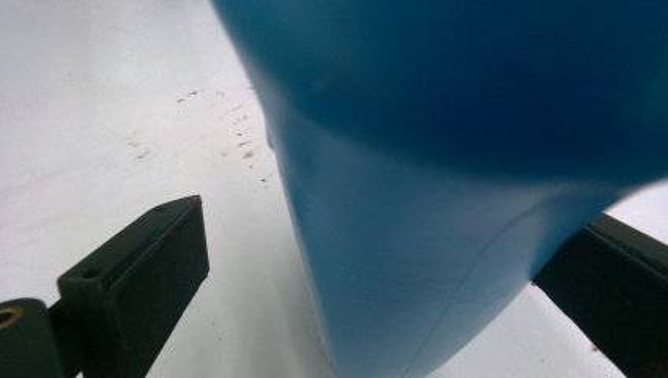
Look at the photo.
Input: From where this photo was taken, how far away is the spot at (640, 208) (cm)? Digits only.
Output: 19.0
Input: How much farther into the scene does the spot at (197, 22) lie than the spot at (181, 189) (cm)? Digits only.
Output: 9.9
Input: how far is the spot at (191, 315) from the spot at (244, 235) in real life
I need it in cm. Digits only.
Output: 4.7
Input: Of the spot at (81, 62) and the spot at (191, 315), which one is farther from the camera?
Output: spot at (81, 62)
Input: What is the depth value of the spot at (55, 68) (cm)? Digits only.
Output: 27.0
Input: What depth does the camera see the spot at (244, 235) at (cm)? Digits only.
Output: 18.5
